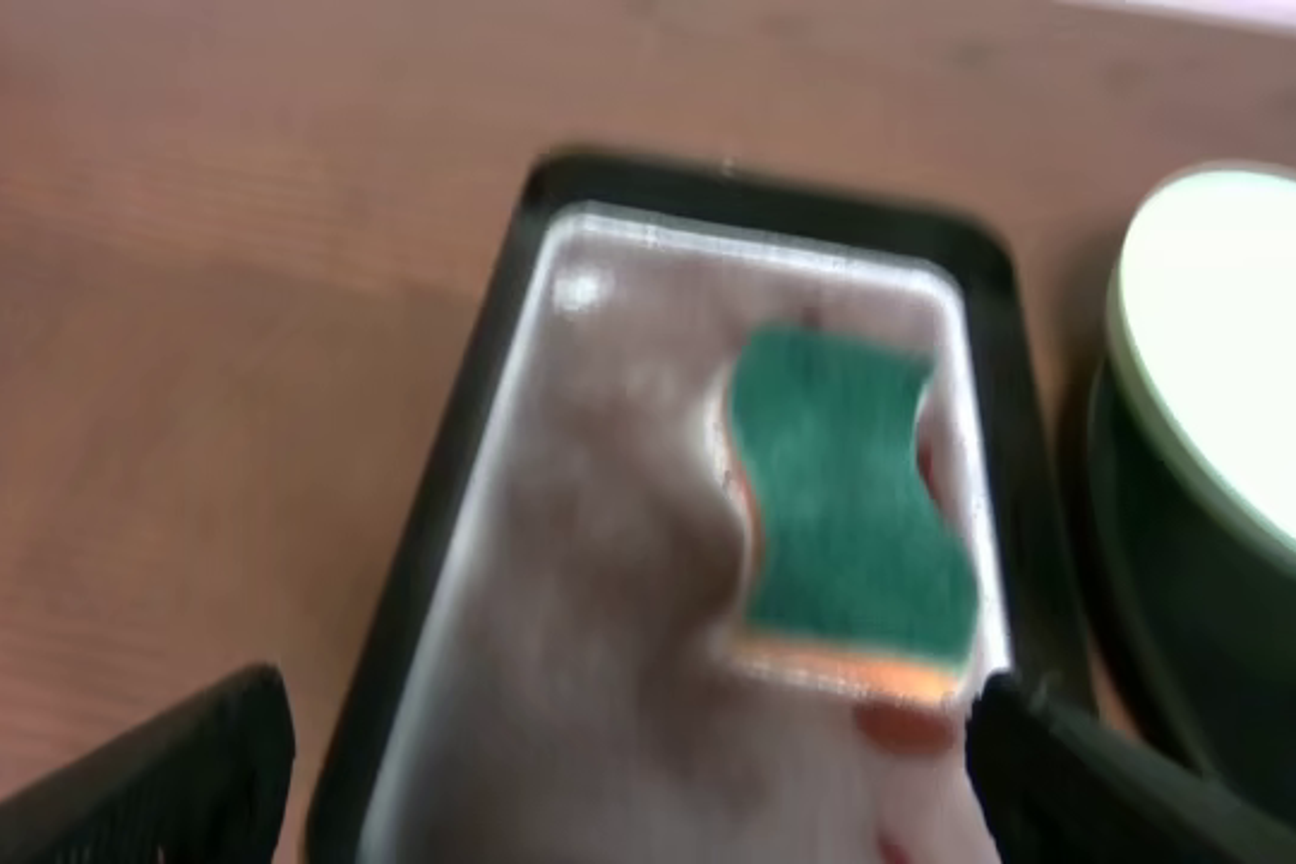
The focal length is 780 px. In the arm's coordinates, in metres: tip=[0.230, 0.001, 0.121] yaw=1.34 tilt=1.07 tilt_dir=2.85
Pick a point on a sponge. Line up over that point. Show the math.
Sponge: at (862, 596)
Spot straight below the gripper: (572, 847)
Gap right in the image ≈ 0.087 m
Gap up in the image ≈ 0.072 m
Image right, in the arm's axes = (cos(yaw), sin(yaw)) = (cos(1.34), sin(1.34)) = (0.229, 0.973)
Image up, in the arm's axes = (-sin(yaw), cos(yaw)) = (-0.973, 0.229)
Move = gap right × image right + gap up × image up = 0.087 × (0.229, 0.973) + 0.072 × (-0.973, 0.229) = (-0.050, 0.101) m
Goal = tip + move = (0.230, 0.001) + (-0.050, 0.101) = (0.180, 0.102) m
Distance to move = √((-0.050)² + 0.101²) = 0.113 m
Lined up before the move (within 0.02 m)? 0.113 ≥ 0.02, so no
